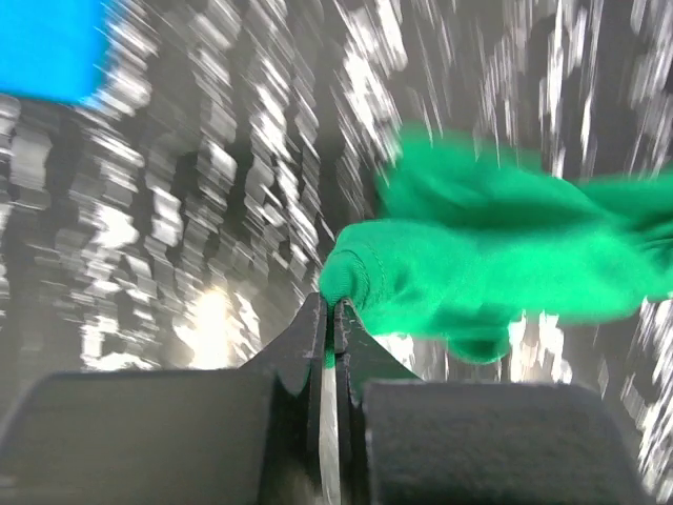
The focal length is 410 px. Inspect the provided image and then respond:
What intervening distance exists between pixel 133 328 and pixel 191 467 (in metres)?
0.432

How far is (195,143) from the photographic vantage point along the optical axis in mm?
424

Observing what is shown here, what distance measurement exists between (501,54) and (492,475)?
513 mm

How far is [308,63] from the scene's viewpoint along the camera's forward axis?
435 millimetres

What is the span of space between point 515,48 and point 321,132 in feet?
0.781

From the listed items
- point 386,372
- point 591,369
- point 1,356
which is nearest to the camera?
point 386,372

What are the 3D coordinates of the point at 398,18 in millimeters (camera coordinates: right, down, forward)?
(65, -259, 443)

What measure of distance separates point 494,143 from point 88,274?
17.67 inches

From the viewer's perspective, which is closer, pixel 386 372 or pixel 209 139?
pixel 386 372

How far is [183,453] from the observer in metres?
0.032

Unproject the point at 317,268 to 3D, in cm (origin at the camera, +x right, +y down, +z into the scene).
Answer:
(-2.2, 1.3, 42.9)

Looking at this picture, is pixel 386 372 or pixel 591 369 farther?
pixel 591 369

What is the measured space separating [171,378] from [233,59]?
0.461m

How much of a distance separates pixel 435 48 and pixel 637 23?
0.781 feet

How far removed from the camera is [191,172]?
0.423 meters

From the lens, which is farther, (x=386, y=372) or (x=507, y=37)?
(x=507, y=37)

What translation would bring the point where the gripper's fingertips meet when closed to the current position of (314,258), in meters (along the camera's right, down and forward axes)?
(-0.022, -0.017, 0.280)

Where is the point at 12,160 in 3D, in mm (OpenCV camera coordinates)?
(-330, -97, 410)

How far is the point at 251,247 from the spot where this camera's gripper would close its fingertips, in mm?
291

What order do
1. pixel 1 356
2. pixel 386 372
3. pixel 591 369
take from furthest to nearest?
pixel 591 369 → pixel 1 356 → pixel 386 372

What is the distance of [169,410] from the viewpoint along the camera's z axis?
33 mm

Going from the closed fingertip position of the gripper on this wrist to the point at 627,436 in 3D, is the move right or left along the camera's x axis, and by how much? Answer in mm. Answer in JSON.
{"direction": "right", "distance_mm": 24}

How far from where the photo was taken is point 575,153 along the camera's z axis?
453 millimetres

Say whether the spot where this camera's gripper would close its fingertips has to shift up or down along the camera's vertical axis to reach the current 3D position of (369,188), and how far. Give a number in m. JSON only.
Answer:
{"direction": "up", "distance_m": 0.091}

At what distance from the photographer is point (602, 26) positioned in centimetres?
46.0

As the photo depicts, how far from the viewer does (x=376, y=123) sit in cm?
43.8

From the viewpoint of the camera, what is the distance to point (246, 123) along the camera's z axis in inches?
16.86
